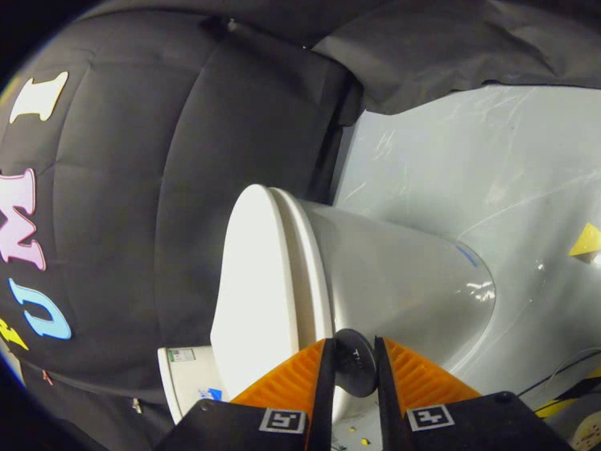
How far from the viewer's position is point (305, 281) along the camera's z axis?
0.17 meters

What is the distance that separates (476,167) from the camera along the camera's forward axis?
318 millimetres

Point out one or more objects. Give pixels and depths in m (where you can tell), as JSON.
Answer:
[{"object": "yellow marker", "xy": [589, 241]}, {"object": "small dark round knob", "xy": [355, 370], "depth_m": 0.115}, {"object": "dark cloth wall", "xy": [153, 201], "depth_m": 0.585}]

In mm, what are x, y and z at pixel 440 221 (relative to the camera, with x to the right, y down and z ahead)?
(221, -10, 377)

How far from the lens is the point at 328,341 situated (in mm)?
132

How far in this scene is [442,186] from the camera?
38.3 cm

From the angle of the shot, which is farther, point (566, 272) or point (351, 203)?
point (351, 203)

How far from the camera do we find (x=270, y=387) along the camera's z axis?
8.8cm

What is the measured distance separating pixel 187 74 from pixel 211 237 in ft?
1.60

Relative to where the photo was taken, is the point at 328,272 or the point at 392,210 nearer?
the point at 328,272

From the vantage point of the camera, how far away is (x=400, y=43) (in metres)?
0.42

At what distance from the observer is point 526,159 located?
237 millimetres

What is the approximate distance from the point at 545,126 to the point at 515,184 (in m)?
0.11

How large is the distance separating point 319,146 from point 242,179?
0.24 meters

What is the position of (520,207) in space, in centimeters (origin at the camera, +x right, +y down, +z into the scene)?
(26.9, -3.0, 24.3)

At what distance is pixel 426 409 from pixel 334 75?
81.9 cm

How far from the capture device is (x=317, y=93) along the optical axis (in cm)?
64.9
